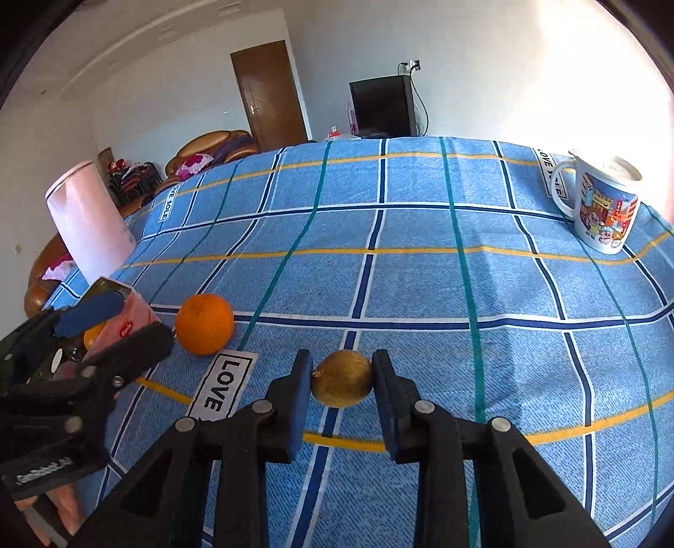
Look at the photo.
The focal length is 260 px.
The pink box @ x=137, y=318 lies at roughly 0.18 metres from the camera.
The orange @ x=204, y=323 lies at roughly 0.16 metres from the camera.
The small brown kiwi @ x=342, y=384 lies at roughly 0.10 metres from the camera.
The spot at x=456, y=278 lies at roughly 0.18 metres from the camera.
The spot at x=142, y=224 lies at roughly 0.41 metres from the camera.
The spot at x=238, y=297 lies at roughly 0.21 metres from the camera.
